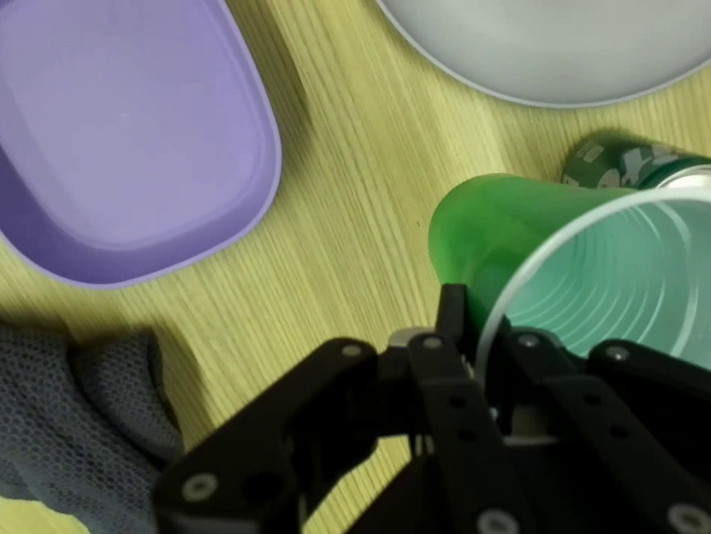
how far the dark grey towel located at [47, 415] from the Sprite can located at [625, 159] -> around 35.4 centimeters
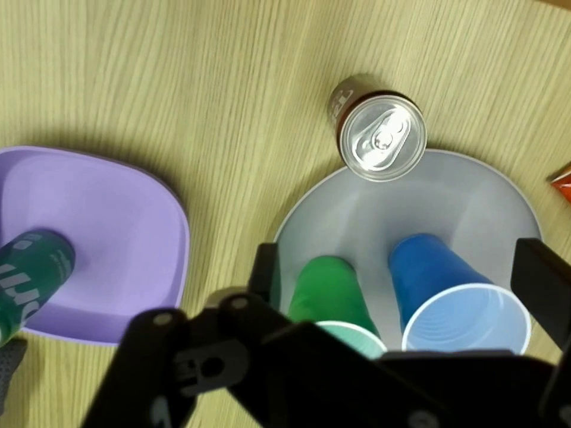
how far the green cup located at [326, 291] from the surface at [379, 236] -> around 9.4 centimeters
